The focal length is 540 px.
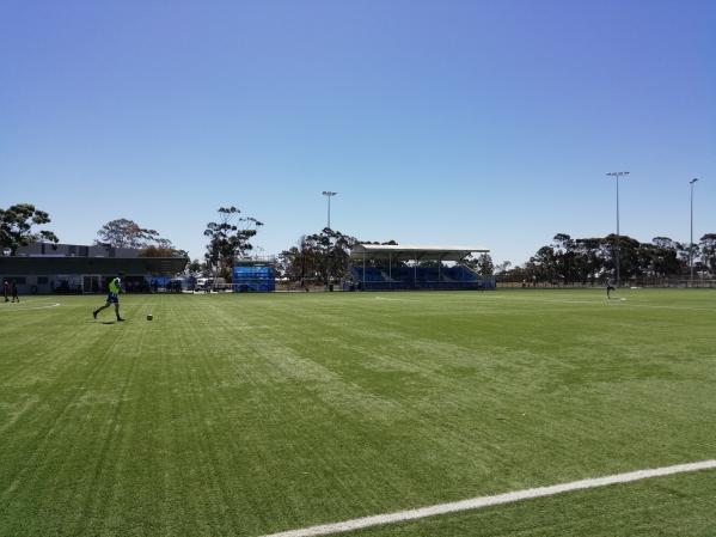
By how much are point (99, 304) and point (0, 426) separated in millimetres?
31965

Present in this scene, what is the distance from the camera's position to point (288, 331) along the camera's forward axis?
16.3m

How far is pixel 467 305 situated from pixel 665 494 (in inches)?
1090

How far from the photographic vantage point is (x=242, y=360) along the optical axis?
10.6m

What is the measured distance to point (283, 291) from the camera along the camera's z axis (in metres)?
73.2

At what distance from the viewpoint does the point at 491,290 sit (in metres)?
77.0

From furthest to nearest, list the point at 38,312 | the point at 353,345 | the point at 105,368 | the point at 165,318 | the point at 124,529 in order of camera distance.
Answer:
the point at 38,312, the point at 165,318, the point at 353,345, the point at 105,368, the point at 124,529

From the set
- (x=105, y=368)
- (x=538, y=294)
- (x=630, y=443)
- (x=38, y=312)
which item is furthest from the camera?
(x=538, y=294)

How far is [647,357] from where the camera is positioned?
35.8ft

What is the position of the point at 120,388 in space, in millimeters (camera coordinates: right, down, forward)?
(-3510, 1766, 8003)

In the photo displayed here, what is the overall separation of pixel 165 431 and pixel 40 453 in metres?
1.17

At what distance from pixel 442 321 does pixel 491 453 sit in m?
15.2

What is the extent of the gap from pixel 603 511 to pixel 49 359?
10539 millimetres

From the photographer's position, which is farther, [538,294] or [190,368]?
[538,294]

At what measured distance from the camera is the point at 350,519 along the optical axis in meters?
3.70

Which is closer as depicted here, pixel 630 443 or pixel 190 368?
pixel 630 443

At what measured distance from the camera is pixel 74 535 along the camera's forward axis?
3.50 metres

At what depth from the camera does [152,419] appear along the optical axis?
6262 millimetres

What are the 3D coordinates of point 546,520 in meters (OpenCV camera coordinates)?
(1.28, 1.72, 3.69)

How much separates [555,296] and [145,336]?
134 feet

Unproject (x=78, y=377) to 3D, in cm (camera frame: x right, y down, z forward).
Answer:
(-457, 178, 886)

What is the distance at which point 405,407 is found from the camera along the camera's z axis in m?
6.83

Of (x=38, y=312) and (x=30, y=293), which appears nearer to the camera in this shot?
(x=38, y=312)
